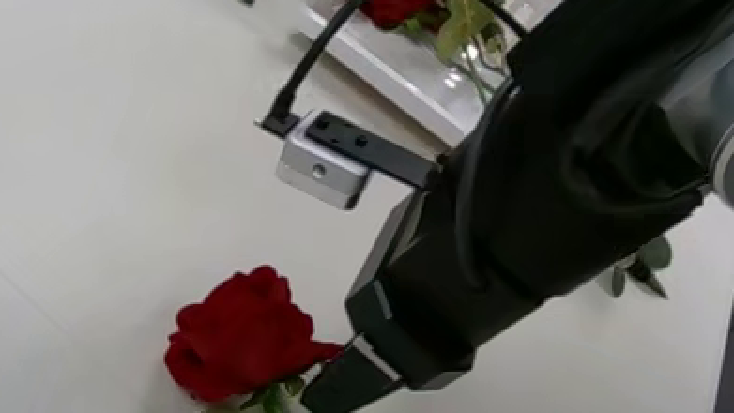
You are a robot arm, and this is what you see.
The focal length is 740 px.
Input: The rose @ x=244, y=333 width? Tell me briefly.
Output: I'd put it at 7.6 cm.
